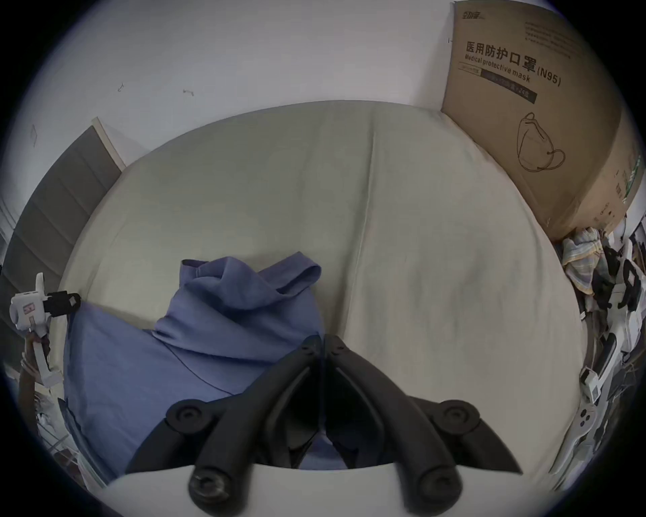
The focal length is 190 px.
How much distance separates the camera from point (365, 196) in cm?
22.6

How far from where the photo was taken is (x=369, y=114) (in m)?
0.39

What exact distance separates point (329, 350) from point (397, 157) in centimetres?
31.0

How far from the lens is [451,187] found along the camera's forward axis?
23.3 centimetres

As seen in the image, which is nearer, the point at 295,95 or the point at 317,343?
the point at 317,343

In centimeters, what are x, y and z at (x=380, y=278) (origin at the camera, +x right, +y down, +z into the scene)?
(5.3, 1.8, 17.0)

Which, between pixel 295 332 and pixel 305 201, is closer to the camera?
pixel 295 332

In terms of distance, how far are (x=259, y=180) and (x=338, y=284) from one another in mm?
199

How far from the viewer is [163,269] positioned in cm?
19.4

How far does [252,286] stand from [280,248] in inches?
2.11

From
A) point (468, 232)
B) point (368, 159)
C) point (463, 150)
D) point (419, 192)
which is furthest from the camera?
point (463, 150)

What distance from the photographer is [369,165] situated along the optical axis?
0.859 feet

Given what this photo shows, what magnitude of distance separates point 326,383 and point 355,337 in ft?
0.23

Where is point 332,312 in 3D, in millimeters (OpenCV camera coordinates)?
(9, 46, 158)

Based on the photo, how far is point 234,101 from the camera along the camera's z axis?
47.5cm

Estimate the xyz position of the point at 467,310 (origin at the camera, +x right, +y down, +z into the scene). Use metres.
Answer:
(0.140, 0.050, 0.146)

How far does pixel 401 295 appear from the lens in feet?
0.53

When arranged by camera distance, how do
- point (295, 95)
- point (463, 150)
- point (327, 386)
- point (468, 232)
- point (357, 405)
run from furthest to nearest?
1. point (295, 95)
2. point (463, 150)
3. point (468, 232)
4. point (327, 386)
5. point (357, 405)

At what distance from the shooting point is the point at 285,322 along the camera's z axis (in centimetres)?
15.0

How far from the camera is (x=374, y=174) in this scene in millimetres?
249

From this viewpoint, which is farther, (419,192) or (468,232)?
(419,192)

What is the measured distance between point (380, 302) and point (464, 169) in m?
0.31

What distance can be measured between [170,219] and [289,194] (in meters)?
0.21
